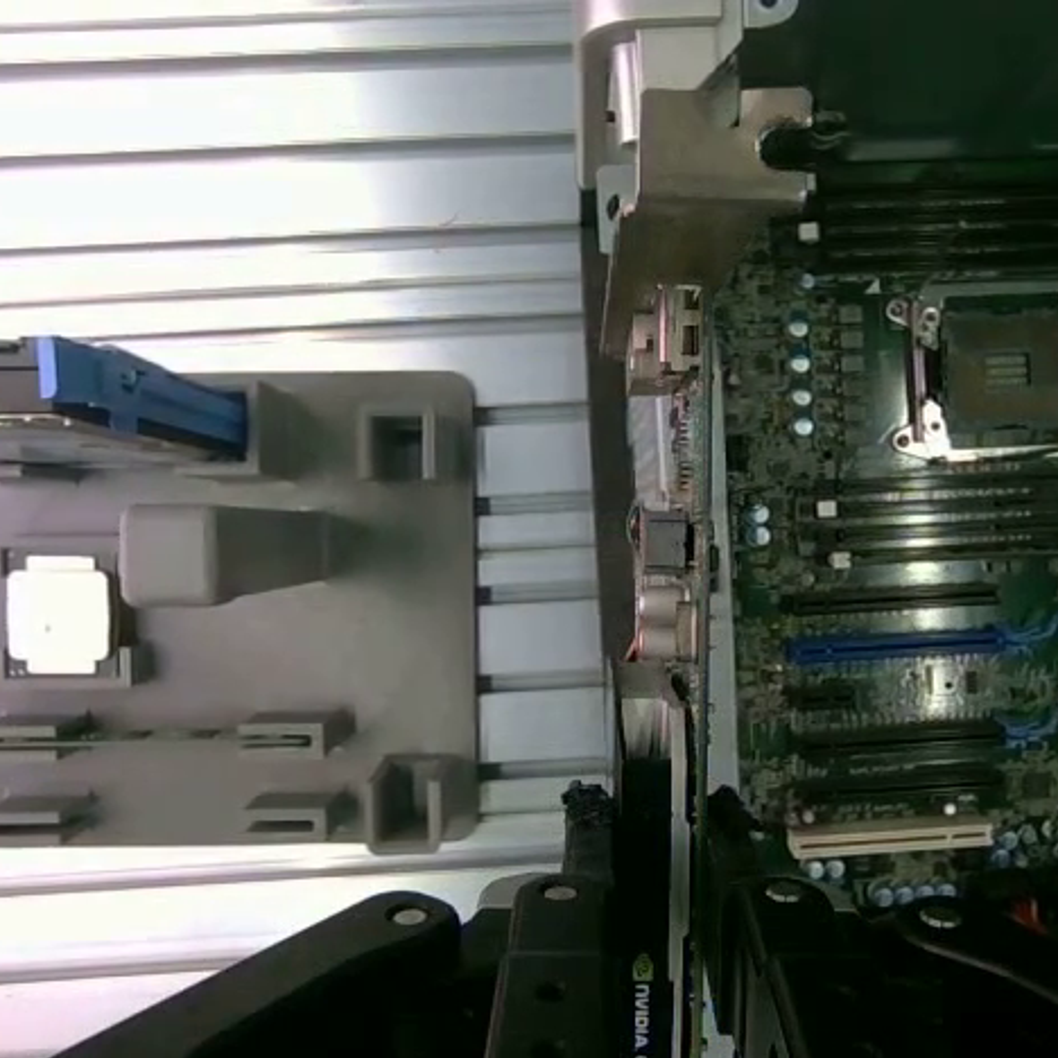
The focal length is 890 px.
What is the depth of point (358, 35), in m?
0.386
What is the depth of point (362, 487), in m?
0.391
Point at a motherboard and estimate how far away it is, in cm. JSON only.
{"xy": [1027, 394], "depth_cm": 38.1}
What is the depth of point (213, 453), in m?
0.335
